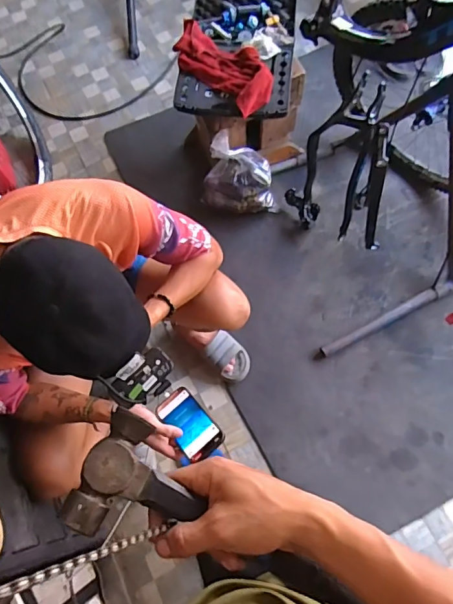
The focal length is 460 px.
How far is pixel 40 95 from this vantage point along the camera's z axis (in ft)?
5.898

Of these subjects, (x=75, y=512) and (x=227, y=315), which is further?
(x=227, y=315)

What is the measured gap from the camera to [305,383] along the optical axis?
4.649ft

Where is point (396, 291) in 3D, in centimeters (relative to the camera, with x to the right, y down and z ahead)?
(55.2, -3.5, 149.3)

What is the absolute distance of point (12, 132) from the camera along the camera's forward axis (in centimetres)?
168.8

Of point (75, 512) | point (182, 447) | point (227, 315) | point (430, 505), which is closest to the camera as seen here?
point (75, 512)

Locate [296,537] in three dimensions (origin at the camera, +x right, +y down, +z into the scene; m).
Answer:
(0.055, 0.184, 0.359)

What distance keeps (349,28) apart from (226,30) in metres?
0.498

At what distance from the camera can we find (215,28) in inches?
53.72

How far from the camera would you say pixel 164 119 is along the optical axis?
1.719 metres

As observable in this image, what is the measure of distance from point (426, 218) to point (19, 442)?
1.441 m

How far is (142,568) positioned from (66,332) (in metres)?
0.937

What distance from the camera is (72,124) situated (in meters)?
1.765

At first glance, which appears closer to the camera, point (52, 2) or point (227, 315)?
point (227, 315)

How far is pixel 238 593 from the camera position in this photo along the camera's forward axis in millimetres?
509

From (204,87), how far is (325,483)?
1.152 meters

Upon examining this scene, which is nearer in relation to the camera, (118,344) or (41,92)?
(118,344)

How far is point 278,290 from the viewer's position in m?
1.482

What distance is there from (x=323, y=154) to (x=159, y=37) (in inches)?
33.92

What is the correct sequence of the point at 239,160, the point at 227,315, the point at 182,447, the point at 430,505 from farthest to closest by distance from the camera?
the point at 239,160, the point at 430,505, the point at 227,315, the point at 182,447

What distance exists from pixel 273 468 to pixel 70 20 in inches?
77.52

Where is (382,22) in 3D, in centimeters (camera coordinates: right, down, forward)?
(40.8, -73.3, 120.4)

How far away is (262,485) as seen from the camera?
1.238 ft
